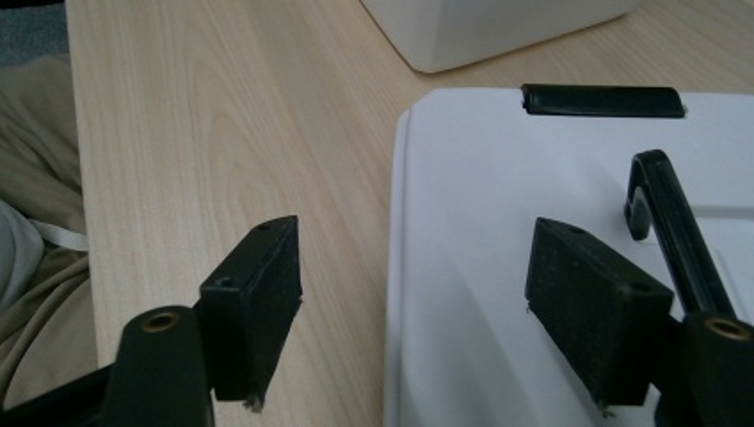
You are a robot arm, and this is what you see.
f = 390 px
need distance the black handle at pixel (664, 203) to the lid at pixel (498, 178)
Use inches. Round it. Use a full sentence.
A straight line from the black handle to the lid would be 3 inches long.
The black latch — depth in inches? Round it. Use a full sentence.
The black latch is at a depth of 7 inches.
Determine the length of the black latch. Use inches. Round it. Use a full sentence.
A ruler laid along the black latch would read about 3 inches.
